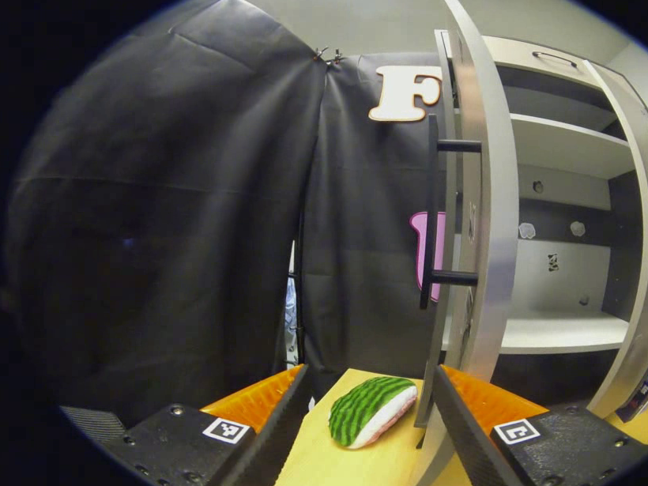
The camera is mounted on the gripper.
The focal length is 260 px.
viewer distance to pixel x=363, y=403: 15.5 in.
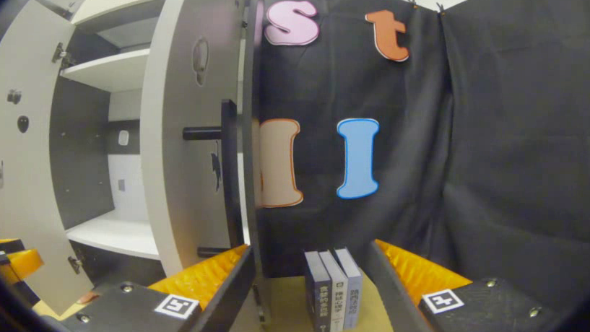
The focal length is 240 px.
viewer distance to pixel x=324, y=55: 28.1 in.
